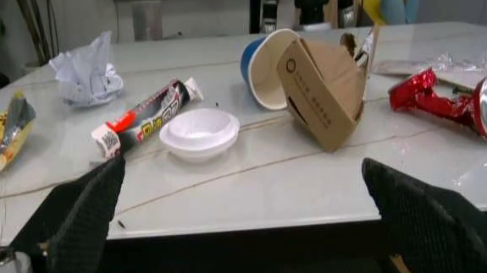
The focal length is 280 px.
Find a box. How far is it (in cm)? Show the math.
Position in the image: (323, 79)
Endpoints: (277, 73), (364, 91)
Size in pixels = √((364 - 277)² + (91 - 73)²) = 89 px
True size ≈ 9.8 cm
Depth = focal length · true size / size in pixels = 280 · 9.8 / 89 = 30.8 cm
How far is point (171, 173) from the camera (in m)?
0.289
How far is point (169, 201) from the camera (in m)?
0.254
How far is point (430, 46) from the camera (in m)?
0.659
